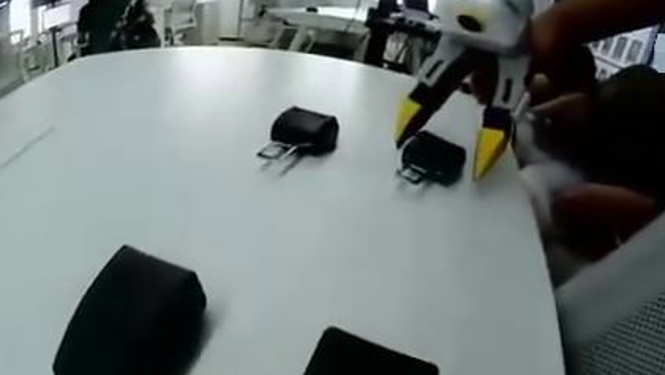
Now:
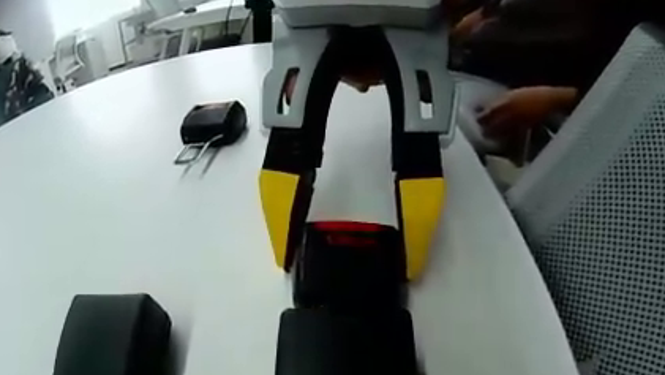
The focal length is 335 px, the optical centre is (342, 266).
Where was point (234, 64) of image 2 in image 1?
[341, 77]
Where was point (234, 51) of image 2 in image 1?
[343, 65]
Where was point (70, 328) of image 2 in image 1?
[107, 273]
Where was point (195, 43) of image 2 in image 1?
[307, 42]
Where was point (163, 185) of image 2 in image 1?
[241, 172]
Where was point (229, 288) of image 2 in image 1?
[273, 293]
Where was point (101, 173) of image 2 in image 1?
[185, 137]
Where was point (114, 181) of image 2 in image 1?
[195, 149]
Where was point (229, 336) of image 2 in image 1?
[257, 337]
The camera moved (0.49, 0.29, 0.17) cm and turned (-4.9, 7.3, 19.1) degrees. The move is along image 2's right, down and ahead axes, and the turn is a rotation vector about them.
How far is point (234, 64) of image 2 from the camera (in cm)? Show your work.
Same point in image 1: (341, 77)
Lens distortion: too large to triangulate
Estimated depth ≈ 41.7 cm
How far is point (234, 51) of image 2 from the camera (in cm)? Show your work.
Same point in image 1: (343, 65)
Lens distortion: too large to triangulate
Estimated depth ≈ 47.7 cm
